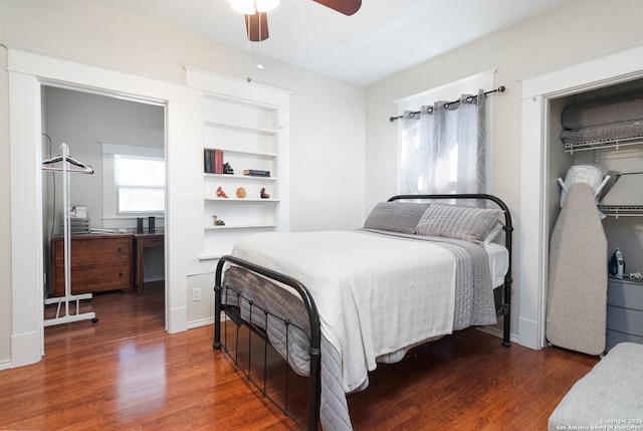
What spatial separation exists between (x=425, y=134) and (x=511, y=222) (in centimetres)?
125

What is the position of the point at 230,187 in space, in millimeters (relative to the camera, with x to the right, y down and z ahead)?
(-942, -291, 3406)

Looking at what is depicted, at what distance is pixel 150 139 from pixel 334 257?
4.04 m

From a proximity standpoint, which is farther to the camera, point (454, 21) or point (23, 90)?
point (454, 21)

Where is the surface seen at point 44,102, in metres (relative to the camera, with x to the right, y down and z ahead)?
(-3.26, -1.32, 3.87)

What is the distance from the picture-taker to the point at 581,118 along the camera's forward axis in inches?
107

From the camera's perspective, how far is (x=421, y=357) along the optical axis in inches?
99.0

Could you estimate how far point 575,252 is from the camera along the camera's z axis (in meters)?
2.56

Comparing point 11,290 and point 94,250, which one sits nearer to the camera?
point 11,290

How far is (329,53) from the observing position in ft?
11.1

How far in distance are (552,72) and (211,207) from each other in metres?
3.15

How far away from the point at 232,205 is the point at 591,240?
3.14m

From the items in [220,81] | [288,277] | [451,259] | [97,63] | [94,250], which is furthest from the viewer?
[94,250]

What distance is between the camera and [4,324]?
2270mm

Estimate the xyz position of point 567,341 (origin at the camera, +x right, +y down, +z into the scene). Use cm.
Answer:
(190, 97, 255)

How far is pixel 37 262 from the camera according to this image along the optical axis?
239cm

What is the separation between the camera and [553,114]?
2818 mm

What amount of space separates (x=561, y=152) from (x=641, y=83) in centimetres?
72

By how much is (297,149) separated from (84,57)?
2012 mm

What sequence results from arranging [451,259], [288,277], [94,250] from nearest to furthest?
[288,277] → [451,259] → [94,250]

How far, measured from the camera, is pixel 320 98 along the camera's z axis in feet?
12.8

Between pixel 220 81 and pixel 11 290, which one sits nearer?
pixel 11 290

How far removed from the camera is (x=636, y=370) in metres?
1.36
